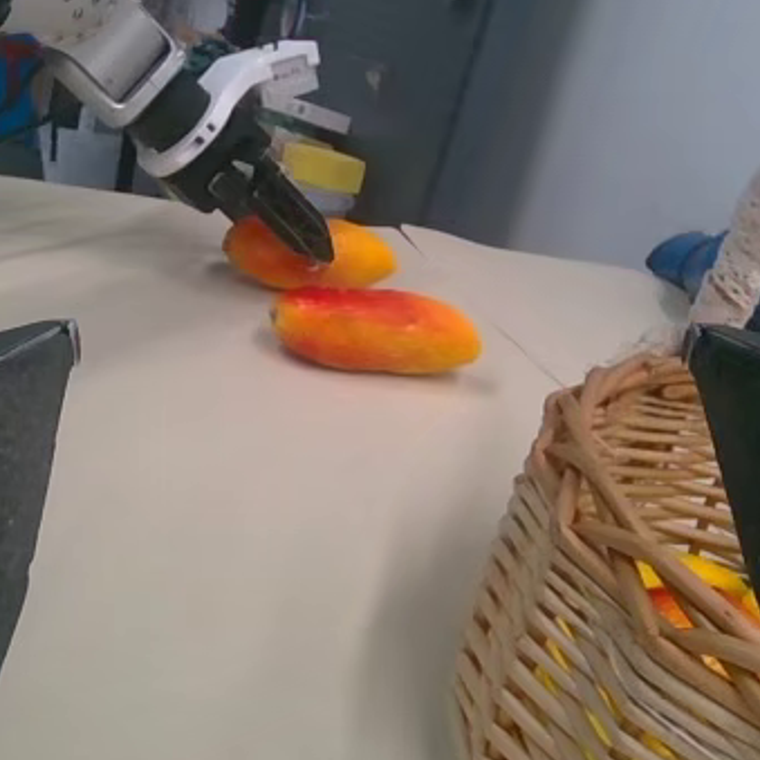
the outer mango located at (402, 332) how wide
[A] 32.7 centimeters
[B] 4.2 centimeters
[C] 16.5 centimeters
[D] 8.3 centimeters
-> [B]
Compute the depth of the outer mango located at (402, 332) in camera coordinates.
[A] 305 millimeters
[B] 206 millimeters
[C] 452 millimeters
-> [C]
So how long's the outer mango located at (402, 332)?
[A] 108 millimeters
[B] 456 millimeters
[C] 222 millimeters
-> [A]
